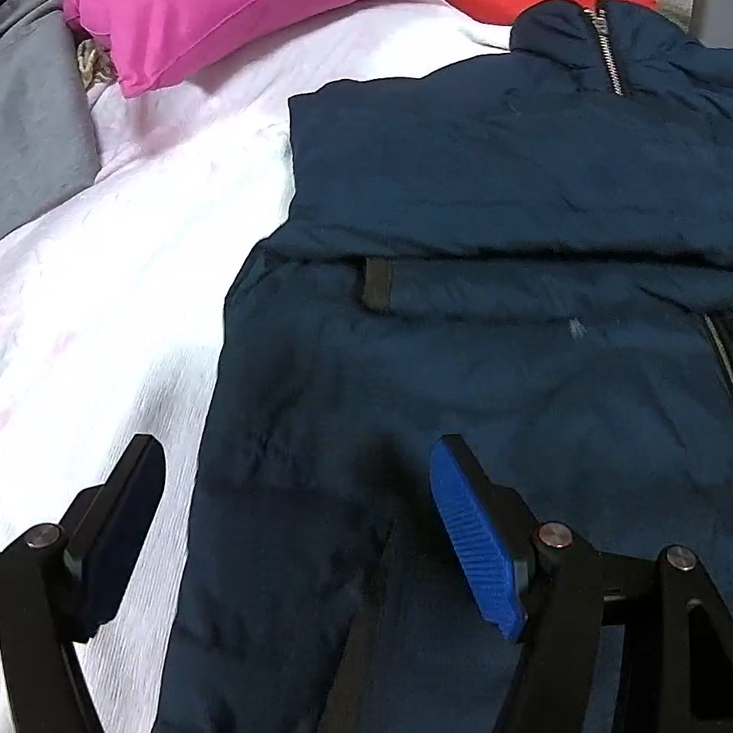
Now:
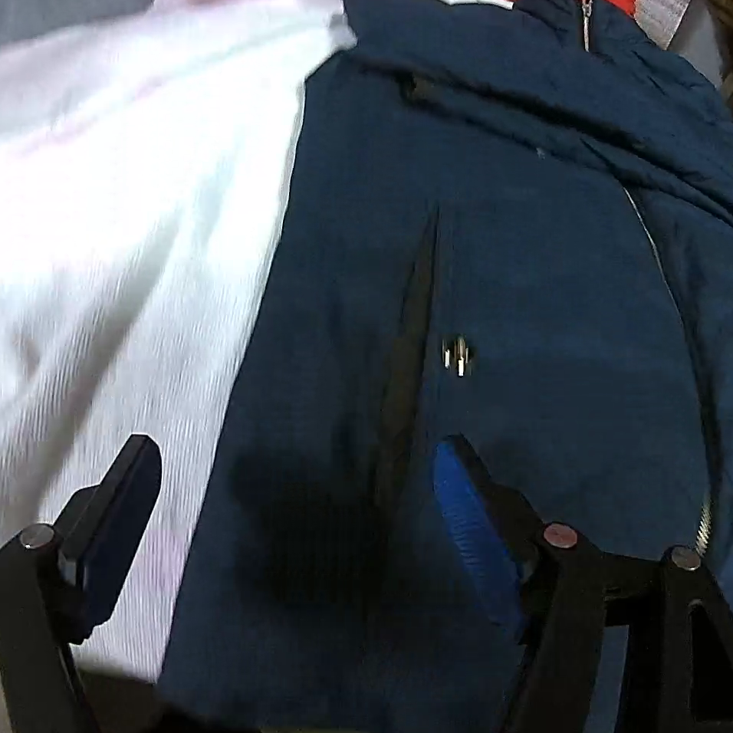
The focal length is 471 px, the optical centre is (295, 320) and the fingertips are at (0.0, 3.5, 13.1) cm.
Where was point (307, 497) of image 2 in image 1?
out of view
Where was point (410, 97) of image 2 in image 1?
[365, 302]
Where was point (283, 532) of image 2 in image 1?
out of view
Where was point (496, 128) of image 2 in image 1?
[498, 316]
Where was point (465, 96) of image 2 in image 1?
[447, 271]
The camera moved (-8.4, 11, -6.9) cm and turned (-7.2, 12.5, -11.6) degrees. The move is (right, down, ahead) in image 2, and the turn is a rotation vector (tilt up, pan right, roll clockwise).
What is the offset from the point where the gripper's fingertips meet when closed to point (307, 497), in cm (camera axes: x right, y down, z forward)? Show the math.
In image 1: out of view, so can't triangulate
Depth by eye ≈ 15.6 cm
Right of the camera ≈ 0.4 cm
Down from the camera ≈ 6.2 cm
From the fingertips = (right, down, depth) − fingertips = (0.4, 6.2, 15.6) − (0.0, 3.5, 13.1) = (0.4, 2.7, 2.5) cm
Is that point where the fingertips would close? no
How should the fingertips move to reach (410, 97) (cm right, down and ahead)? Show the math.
In image 1: (365, 302)
Lens distortion: too large to triangulate
Depth by eye ≈ 27.6 cm
Right of the camera ≈ 7.5 cm
Down from the camera ≈ -14.5 cm
From the fingertips = (right, down, depth) − fingertips = (7.5, -14.5, 27.6) − (0.0, 3.5, 13.1) = (7.5, -18.0, 14.5) cm
Is that point where the fingertips would close? no
